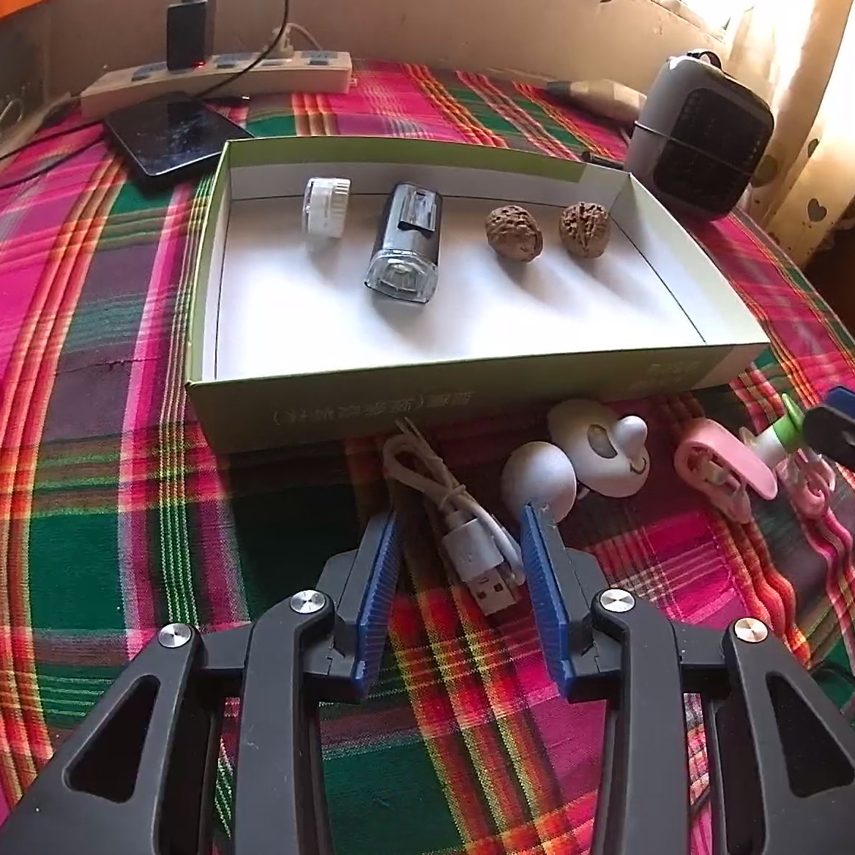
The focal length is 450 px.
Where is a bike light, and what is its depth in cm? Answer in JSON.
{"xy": [403, 243], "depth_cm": 16.8}
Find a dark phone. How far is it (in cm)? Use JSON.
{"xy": [175, 137], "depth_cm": 20.9}
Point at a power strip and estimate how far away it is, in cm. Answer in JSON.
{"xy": [218, 72], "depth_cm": 26.0}
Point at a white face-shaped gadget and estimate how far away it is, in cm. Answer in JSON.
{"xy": [596, 448], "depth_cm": 13.4}
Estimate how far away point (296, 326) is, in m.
0.158
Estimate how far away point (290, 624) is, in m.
0.070
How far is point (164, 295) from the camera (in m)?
0.152
